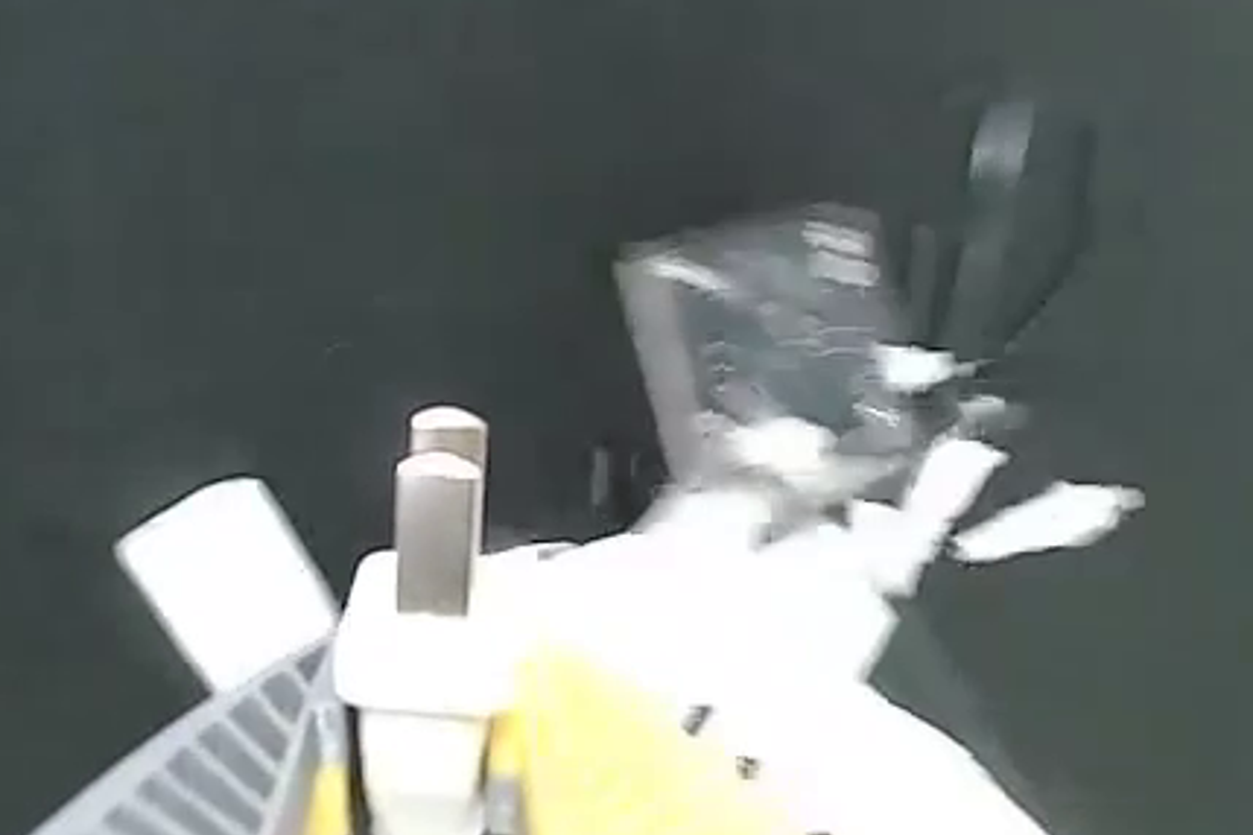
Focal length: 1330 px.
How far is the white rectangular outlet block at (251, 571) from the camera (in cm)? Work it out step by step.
Physical size ≈ 3.8 cm
Opposite edges: (165, 626), (299, 542)
Size in pixels = √((299 − 165)² + (626 − 542)²) = 158 px
Depth = focal length × physical size ÷ size in pixels = 1330 × 3.8 ÷ 158 = 32.0 cm
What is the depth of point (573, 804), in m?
0.103
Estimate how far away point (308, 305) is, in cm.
33.7
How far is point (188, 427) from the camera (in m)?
0.323
